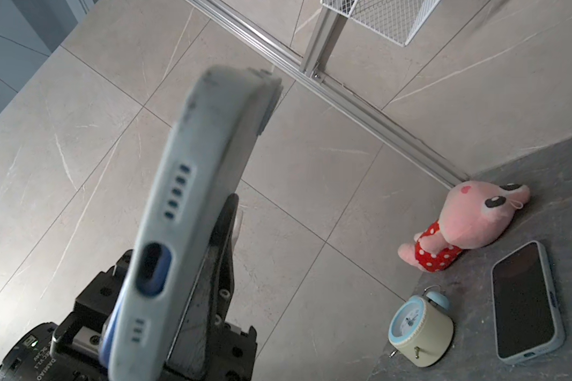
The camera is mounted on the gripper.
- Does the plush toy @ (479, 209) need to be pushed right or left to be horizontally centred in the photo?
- left
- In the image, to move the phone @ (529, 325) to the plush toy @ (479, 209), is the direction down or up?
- up
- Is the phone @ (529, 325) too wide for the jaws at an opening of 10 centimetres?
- no
